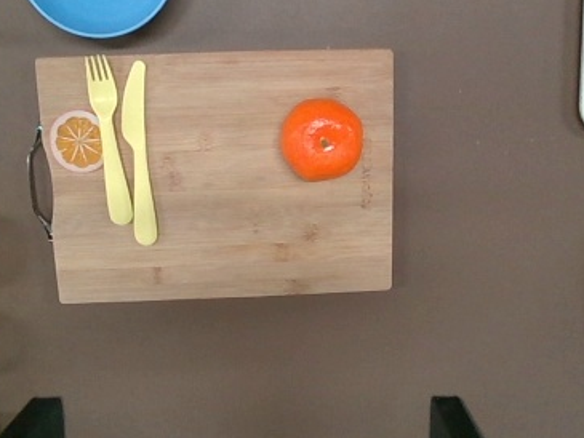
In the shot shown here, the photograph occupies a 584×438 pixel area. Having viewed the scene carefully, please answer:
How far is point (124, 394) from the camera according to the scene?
65.8 cm

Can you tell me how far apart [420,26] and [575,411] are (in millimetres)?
455

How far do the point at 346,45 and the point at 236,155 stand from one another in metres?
0.149

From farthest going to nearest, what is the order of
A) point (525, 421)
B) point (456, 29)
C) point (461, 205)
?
point (525, 421)
point (461, 205)
point (456, 29)

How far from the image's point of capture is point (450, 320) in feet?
2.168

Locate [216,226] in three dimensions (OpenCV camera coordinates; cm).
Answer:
(-7.3, 0.6, 60.6)

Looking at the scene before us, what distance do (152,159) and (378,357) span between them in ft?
1.023

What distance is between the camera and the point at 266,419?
0.676 meters

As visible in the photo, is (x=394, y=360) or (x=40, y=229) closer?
(x=40, y=229)

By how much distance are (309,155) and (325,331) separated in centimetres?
20.9

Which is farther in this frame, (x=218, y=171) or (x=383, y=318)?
(x=383, y=318)

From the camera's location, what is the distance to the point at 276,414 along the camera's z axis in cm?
67.5

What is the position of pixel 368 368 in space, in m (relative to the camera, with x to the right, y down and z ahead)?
(0.081, 0.157, 0.668)

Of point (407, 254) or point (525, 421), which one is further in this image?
point (525, 421)

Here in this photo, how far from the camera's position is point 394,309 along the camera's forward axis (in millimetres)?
654

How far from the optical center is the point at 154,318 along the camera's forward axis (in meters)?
0.639

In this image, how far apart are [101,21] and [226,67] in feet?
0.386

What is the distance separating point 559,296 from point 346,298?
8.95 inches

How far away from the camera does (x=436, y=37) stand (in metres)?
0.587

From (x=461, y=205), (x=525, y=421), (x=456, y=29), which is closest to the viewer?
(x=456, y=29)

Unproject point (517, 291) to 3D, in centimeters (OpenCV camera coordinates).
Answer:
(23.7, 7.6, 65.8)

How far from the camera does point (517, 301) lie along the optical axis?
2.166 ft

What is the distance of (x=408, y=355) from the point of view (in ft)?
2.190
